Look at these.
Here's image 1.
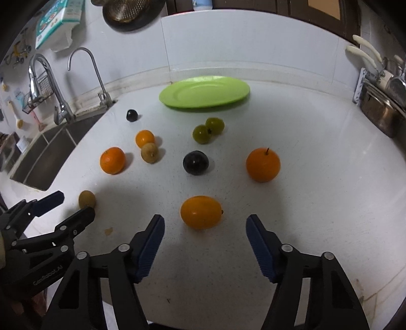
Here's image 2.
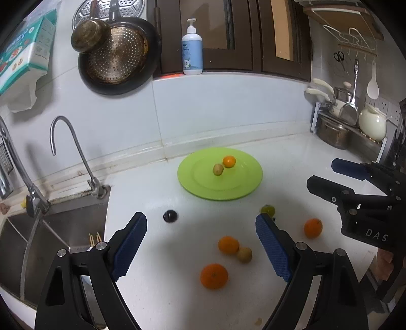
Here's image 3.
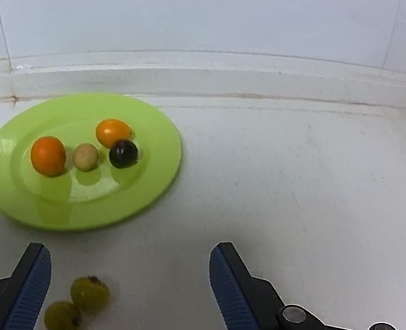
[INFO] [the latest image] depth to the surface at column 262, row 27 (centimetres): 42.6
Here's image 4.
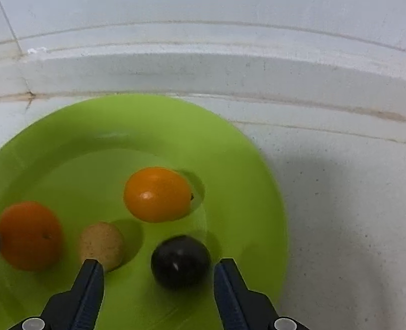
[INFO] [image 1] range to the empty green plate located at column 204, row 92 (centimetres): 35.5
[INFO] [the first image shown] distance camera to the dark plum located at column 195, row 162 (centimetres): 17.6
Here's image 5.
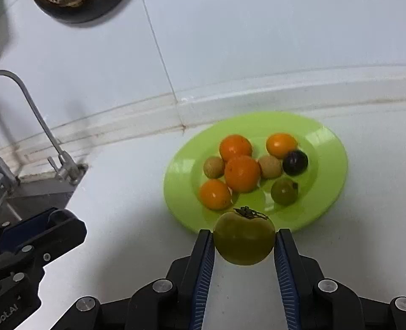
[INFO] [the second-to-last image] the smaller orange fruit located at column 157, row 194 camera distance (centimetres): 16.4
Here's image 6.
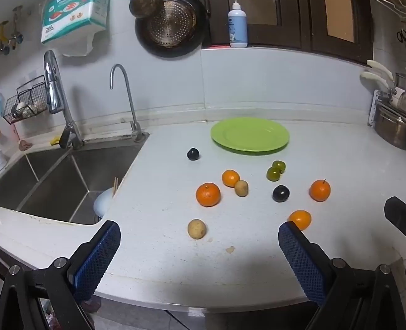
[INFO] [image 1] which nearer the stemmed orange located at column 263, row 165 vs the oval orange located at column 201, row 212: oval orange
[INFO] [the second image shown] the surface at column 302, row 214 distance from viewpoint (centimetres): 28.4
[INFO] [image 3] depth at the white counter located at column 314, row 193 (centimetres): 35.1
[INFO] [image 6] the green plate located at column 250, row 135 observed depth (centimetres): 53.0
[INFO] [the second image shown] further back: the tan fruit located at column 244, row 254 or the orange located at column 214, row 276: tan fruit
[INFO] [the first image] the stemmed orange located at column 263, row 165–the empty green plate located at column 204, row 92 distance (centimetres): 28.7
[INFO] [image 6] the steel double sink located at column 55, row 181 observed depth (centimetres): 52.4
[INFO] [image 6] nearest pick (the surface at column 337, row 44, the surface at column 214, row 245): surface at column 214, row 245
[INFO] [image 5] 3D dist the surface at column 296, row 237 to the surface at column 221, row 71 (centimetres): 27.6
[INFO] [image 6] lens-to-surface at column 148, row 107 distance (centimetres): 64.1
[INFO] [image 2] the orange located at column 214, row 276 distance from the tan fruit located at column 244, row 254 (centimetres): 6.1
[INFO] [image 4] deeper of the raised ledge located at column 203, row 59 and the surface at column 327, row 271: raised ledge located at column 203, row 59
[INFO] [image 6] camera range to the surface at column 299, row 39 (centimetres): 52.7
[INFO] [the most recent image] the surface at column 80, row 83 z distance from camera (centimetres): 57.8
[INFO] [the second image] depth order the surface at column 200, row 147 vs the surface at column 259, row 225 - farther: surface at column 200, row 147
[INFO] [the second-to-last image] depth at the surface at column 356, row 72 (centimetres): 34.1
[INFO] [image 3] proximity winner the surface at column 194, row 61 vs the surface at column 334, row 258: surface at column 334, row 258
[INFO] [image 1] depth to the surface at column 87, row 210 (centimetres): 12.5
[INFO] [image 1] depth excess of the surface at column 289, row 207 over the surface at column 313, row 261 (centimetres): 9.3
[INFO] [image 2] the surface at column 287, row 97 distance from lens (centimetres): 51.3
